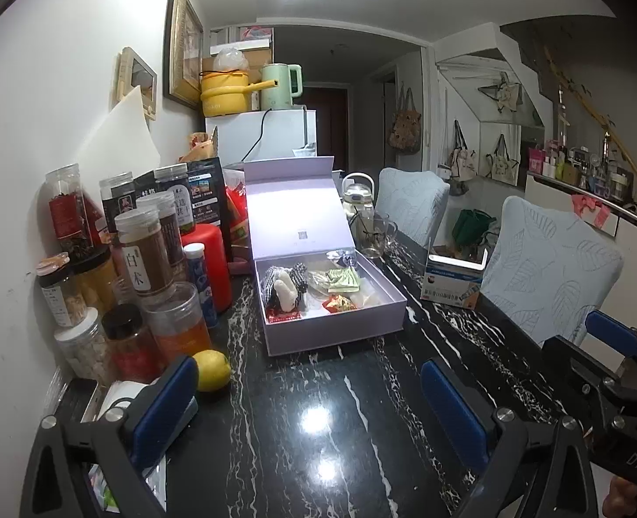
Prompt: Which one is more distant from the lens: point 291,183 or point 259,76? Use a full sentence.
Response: From the camera's viewpoint, the farther of point 291,183 and point 259,76 is point 259,76.

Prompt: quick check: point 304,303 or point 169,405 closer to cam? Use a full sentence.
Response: Looking at point 304,303 and point 169,405, the camera sits closer to point 169,405.

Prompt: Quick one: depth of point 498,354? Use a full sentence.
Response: Judging by eye, point 498,354 is 34.8 cm from the camera.

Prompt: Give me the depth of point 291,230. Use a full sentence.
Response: The camera sees point 291,230 at a depth of 58.6 cm.

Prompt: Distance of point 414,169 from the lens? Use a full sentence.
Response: From the lens, point 414,169 is about 224.5 cm away.

